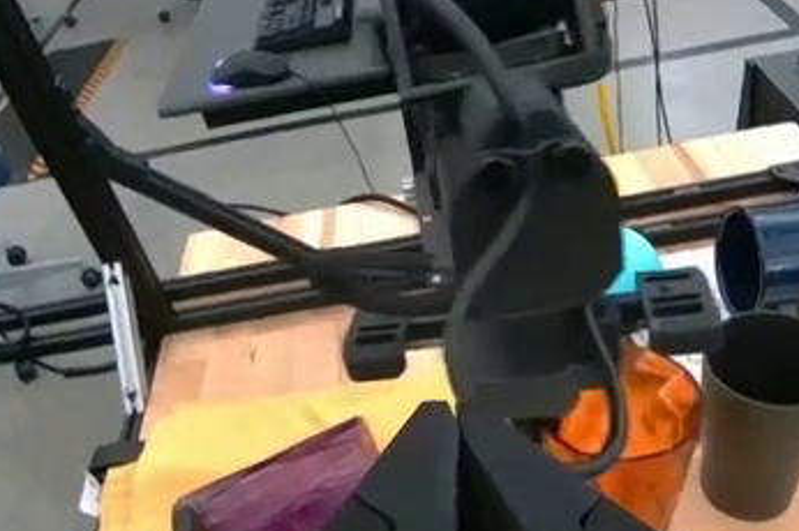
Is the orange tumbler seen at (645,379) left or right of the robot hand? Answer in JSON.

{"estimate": "right"}

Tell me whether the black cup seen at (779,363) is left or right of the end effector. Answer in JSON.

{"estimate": "right"}

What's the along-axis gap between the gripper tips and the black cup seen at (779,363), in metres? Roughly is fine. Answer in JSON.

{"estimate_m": 0.33}

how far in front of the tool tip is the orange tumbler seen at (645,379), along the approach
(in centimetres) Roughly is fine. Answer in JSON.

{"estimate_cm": 28}

